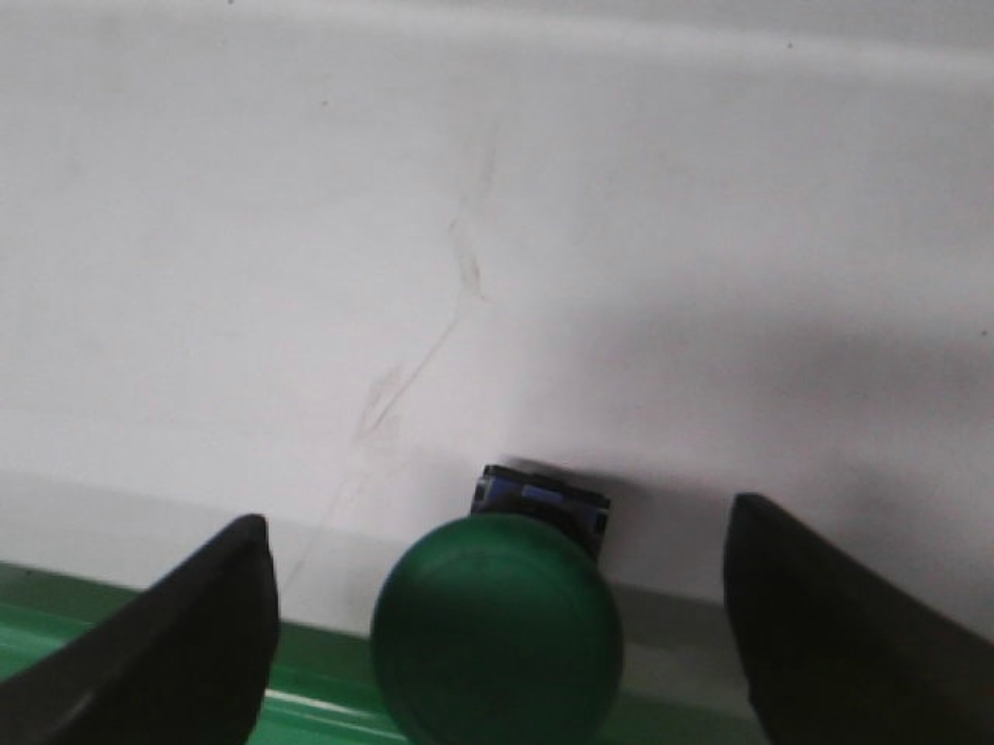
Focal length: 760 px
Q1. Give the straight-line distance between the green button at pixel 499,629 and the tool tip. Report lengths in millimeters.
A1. 10

